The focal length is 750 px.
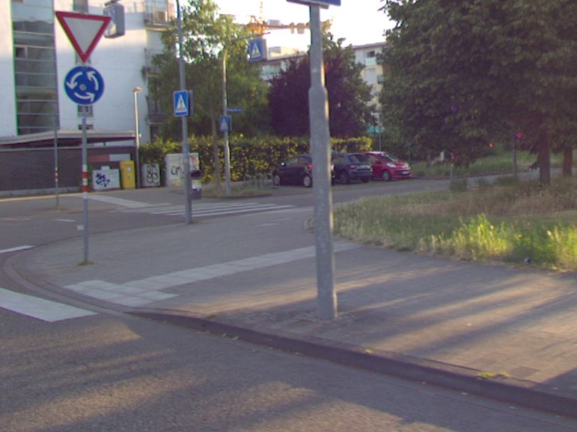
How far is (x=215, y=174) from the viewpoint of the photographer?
1494 inches

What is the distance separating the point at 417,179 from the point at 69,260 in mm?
27711

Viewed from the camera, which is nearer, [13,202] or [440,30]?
[440,30]

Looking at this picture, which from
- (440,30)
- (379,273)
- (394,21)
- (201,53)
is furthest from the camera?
(201,53)

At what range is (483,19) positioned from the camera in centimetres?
1422

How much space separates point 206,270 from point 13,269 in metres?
3.93

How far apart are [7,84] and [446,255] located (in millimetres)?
34690

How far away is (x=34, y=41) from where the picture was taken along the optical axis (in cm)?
4042

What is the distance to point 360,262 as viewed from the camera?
1001 cm

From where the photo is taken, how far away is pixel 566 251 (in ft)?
27.6

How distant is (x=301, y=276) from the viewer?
9314mm

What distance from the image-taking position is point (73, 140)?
113ft

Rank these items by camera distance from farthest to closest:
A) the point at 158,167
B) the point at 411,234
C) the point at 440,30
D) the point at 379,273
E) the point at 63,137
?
the point at 158,167 → the point at 63,137 → the point at 440,30 → the point at 411,234 → the point at 379,273

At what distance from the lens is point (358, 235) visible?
40.7 ft

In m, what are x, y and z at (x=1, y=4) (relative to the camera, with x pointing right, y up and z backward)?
(-14.48, 10.52, -39.09)

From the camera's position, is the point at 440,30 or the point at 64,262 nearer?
the point at 64,262

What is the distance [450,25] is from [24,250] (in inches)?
371

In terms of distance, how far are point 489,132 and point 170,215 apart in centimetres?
1124

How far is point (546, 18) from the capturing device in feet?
44.1

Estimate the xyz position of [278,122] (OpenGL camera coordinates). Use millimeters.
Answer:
(-477, 5454, -44661)

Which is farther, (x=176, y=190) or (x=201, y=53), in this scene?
(x=176, y=190)

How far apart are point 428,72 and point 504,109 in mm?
1924

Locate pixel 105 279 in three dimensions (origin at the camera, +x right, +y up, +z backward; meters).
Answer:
(-2.50, -0.84, -10.76)
